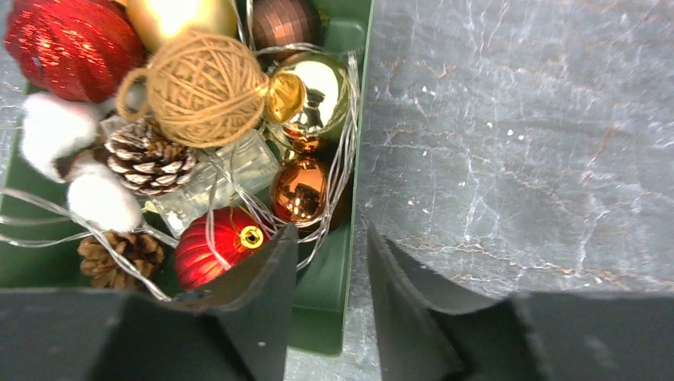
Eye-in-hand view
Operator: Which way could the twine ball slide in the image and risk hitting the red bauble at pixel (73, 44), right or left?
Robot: left
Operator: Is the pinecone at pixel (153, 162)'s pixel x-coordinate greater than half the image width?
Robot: no
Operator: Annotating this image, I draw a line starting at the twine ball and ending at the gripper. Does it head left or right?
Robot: right
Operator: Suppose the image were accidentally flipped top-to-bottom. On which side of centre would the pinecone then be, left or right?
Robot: left
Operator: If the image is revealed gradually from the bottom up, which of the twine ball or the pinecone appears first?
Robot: the pinecone
